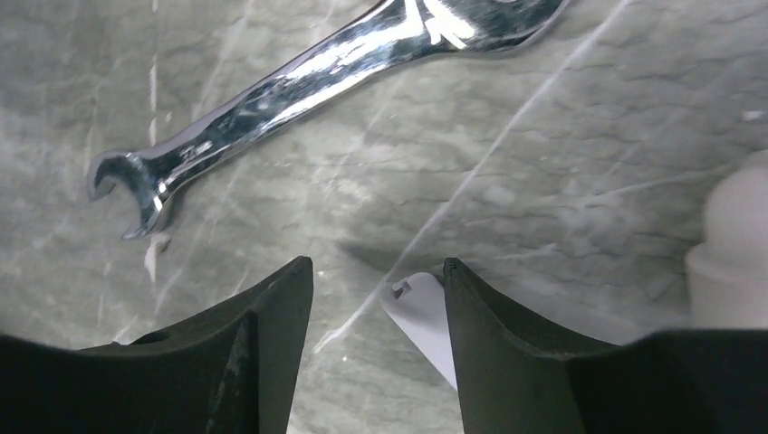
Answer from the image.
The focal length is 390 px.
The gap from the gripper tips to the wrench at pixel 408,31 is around 82mm.
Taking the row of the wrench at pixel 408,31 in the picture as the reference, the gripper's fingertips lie below it.
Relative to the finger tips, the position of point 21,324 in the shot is lower.
